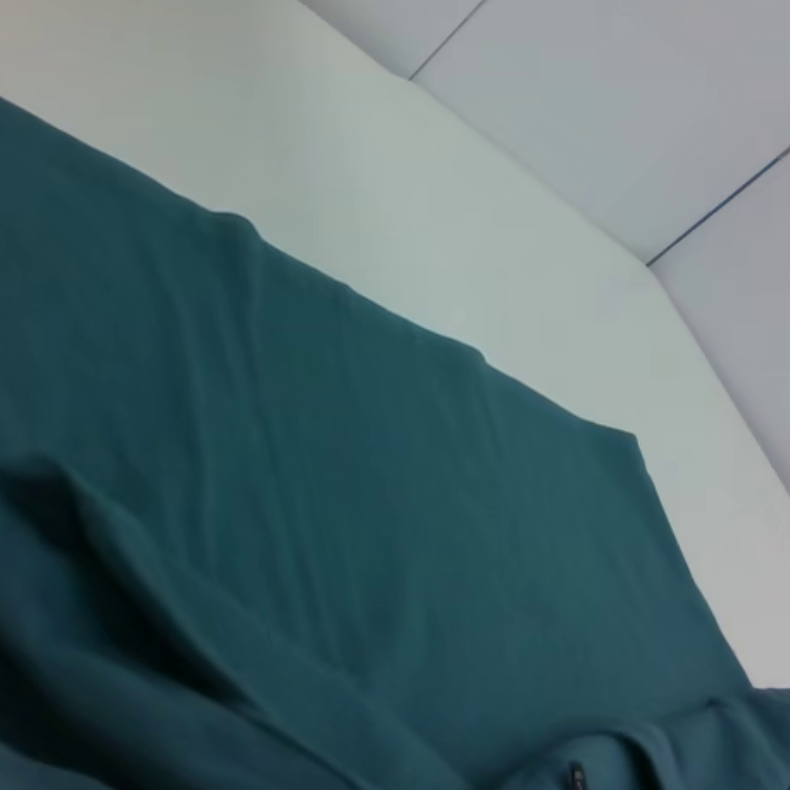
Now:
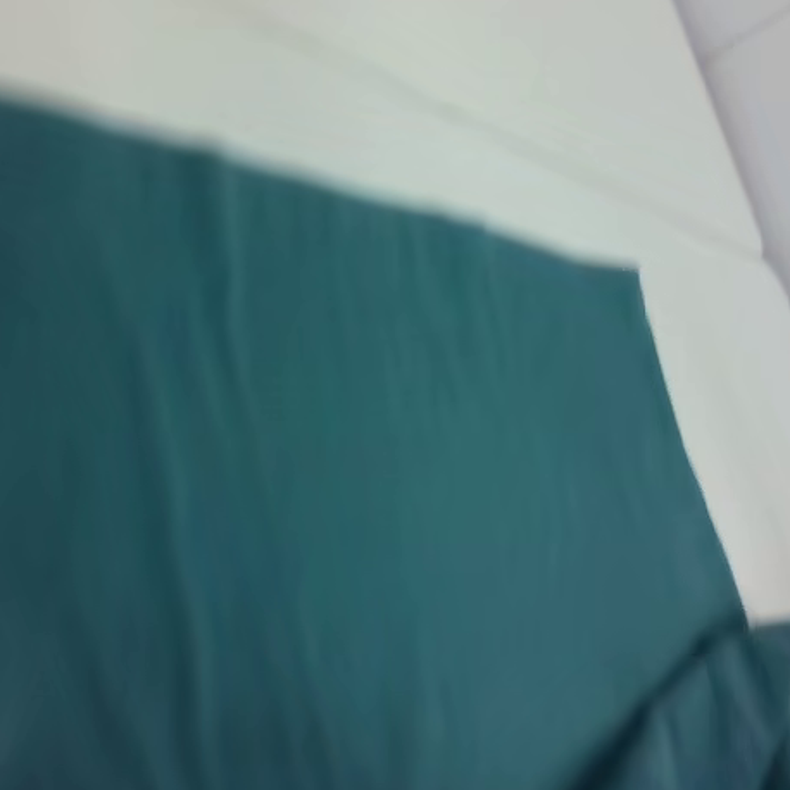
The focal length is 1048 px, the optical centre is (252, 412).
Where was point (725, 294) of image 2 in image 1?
out of view
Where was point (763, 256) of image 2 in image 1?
out of view
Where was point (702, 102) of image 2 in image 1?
out of view
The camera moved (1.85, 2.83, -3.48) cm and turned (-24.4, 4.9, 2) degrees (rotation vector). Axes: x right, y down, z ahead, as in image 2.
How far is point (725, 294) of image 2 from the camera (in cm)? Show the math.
Same point in image 1: out of view, so can't triangulate
Estimated depth ≈ 77.1 cm
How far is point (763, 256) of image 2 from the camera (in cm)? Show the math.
Same point in image 1: out of view, so can't triangulate
Estimated depth ≈ 90.1 cm
